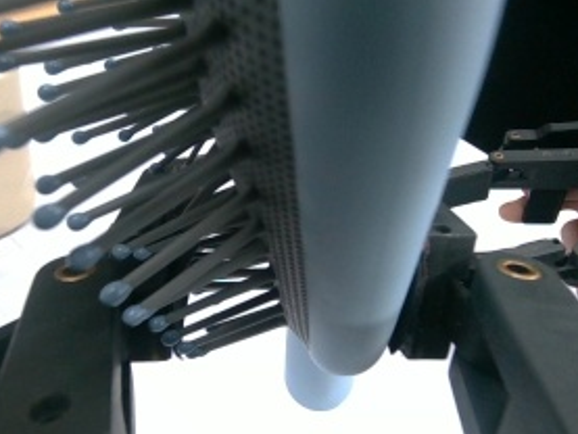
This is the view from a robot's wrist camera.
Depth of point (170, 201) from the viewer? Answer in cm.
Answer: 6.3 cm
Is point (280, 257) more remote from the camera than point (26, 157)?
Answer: no
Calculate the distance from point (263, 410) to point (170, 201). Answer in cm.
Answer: 20.6 cm
